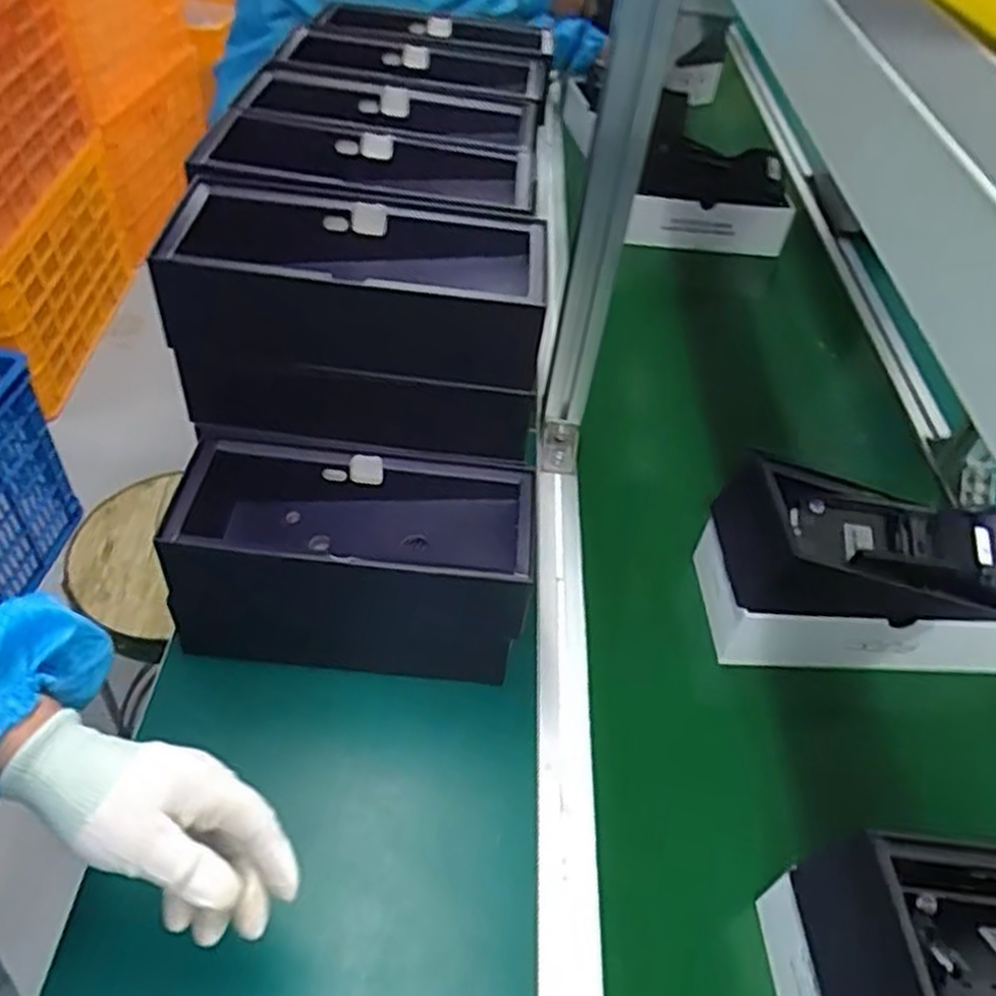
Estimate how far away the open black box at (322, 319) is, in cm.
59.8
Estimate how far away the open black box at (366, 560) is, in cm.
61.3
